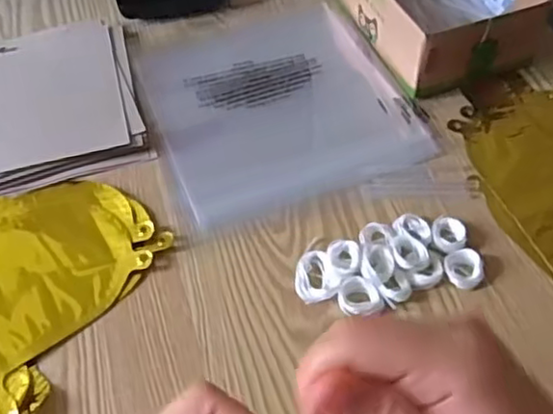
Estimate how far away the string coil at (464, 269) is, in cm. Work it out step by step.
Opposite edges: (465, 247), (465, 290)
Real span ≈ 2.9 cm
Span in pixels = 290 − 247 = 43 px
Focal length ≈ 650 px
Distance = focal length × real span / span in pixels = 650 × 2.9 / 43 = 43.8 cm
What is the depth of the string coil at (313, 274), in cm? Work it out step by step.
Opposite edges: (316, 250), (316, 304)
Real span ≈ 3.7 cm
Span in pixels = 304 − 250 = 54 px
Distance = focal length × real span / span in pixels = 650 × 3.7 / 54 = 44.5 cm
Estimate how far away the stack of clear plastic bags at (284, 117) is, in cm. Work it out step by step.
Opposite edges: (162, 154), (394, 79)
Real span ≈ 21.4 cm
Span in pixels = √((394 − 162)² + (154 − 79)²) = 244 px
Distance = focal length × real span / span in pixels = 650 × 21.4 / 244 = 57.0 cm
